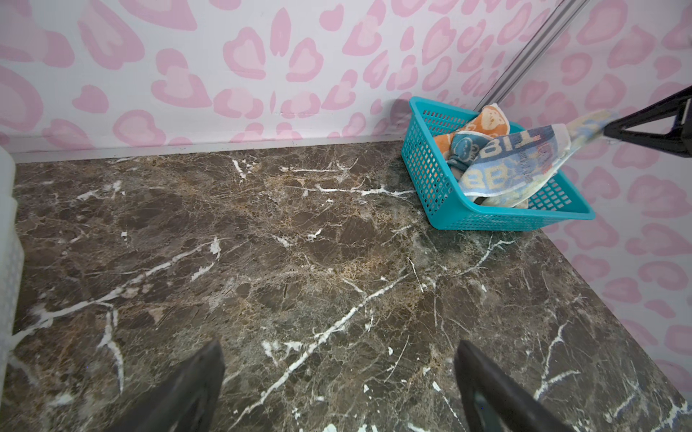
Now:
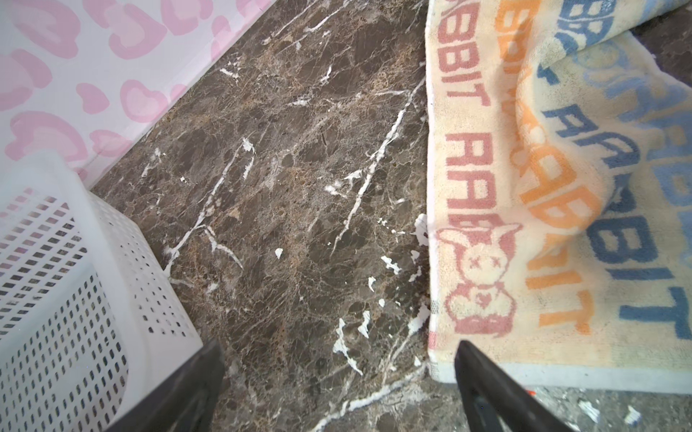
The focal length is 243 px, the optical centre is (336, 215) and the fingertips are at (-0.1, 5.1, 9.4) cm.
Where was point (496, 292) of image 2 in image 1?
out of view
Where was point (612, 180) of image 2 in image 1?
out of view
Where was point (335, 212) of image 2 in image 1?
[258, 376]
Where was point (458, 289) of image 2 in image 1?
out of view
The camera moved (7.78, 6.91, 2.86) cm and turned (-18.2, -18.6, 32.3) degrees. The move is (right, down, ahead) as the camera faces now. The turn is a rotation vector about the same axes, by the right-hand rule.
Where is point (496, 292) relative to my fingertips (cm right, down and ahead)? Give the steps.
Same point in image 1: out of view, so can't triangulate
Depth by eye ≈ 19.0 cm
Right of the camera ≈ 12.5 cm
Down from the camera ≈ 5.6 cm
From the fingertips = (right, down, depth) − fingertips = (12.5, 5.6, 19.0) − (-0.1, 5.1, 9.4) = (12.6, 0.5, 9.6) cm
Is that point where the fingertips would close? no
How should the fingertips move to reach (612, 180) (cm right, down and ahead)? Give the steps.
Same point in image 1: out of view, so can't triangulate
Depth by eye ≈ 18.8 cm
Right of the camera ≈ 21.5 cm
Down from the camera ≈ -2.5 cm
From the fingertips = (right, down, depth) − fingertips = (21.5, -2.5, 18.8) − (-0.1, 5.1, 9.4) = (21.6, -7.6, 9.4) cm
Is that point where the fingertips would close? no
